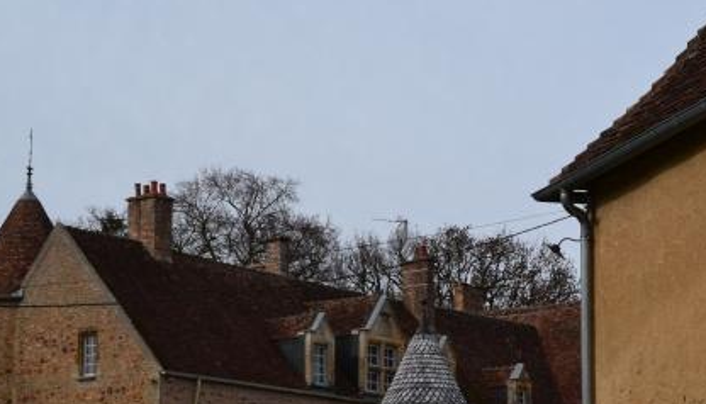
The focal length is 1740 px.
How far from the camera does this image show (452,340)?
127 feet

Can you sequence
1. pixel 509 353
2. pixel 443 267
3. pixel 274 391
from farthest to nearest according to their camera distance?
pixel 443 267
pixel 509 353
pixel 274 391

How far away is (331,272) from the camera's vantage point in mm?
49559

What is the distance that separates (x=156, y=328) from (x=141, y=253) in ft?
8.41

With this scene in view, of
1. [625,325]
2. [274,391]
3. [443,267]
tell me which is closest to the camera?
[625,325]

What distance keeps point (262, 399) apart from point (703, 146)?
67.6 ft

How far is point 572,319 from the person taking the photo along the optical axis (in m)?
41.4

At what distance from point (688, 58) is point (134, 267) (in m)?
20.5

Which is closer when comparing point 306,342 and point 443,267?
point 306,342

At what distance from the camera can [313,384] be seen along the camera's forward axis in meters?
34.3

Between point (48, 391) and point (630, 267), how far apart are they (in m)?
20.5

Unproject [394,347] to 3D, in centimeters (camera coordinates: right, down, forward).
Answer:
(86, 302, 3615)

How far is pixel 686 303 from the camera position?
13.4m

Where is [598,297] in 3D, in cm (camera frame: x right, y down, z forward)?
(210, 82, 1485)

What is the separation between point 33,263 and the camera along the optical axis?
34.1m

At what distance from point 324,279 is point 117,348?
17749mm

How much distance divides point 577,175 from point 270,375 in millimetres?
19652

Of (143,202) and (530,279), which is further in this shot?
(530,279)

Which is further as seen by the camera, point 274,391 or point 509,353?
point 509,353

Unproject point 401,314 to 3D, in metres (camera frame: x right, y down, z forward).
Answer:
(1.05, 2.46, 37.85)

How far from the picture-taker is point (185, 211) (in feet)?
160

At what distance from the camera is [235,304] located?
35.2m

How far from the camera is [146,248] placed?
34621mm
